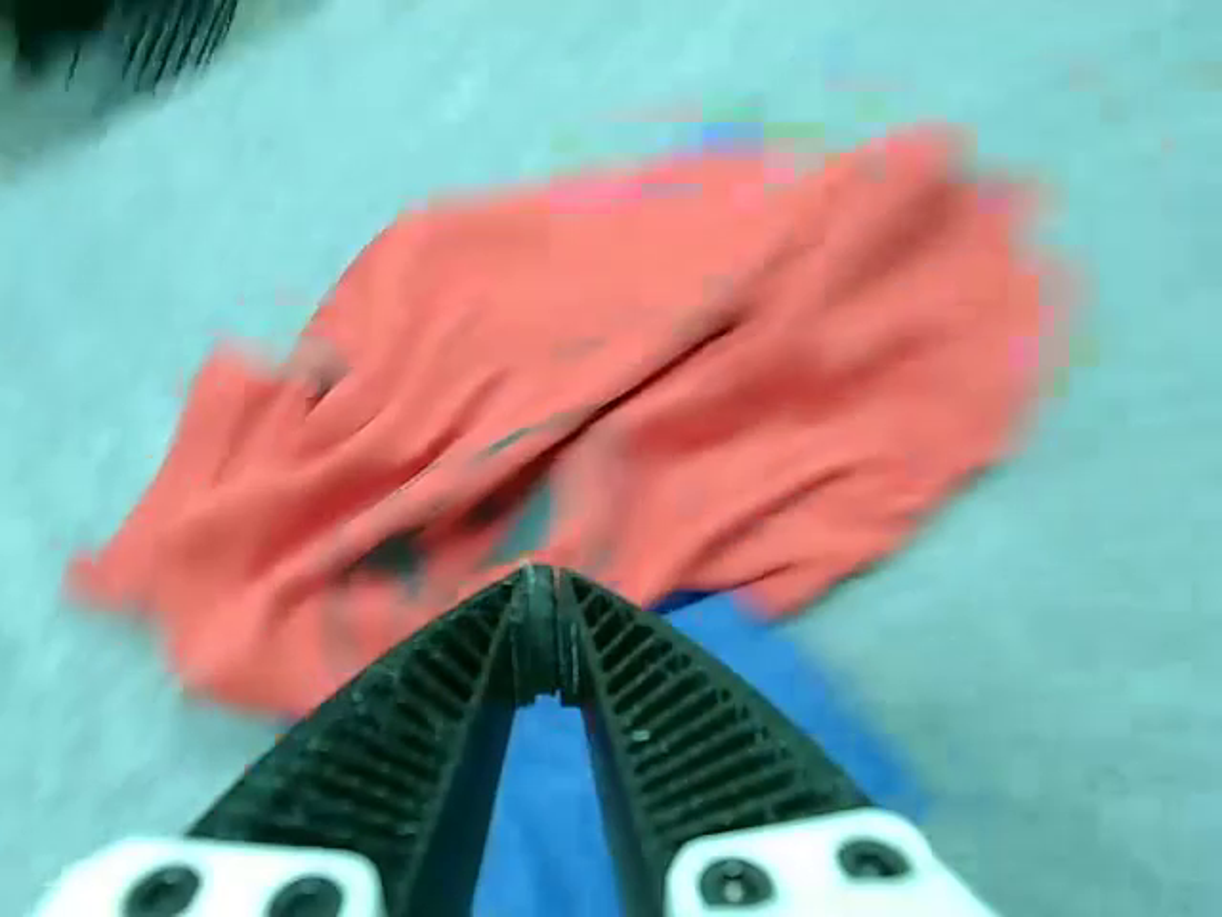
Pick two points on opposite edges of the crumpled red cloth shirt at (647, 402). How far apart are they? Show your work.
Actual span ~ 32.5 cm
Opposite edges: (134, 508), (1054, 318)
Span in the image = sqrt((1054 - 134)**2 + (508 - 318)**2) = 939 px
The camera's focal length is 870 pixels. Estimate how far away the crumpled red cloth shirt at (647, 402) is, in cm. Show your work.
Distance = focal length * actual span / span in the image = 870 * 32.5 / 939 = 30.1 cm
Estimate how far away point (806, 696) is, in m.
0.274
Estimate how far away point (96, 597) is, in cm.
30.2
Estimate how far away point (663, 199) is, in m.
0.323
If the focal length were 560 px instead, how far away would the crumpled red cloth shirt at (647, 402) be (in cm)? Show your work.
Distance = focal length * actual span / span in the image = 560 * 32.5 / 939 = 19.4 cm
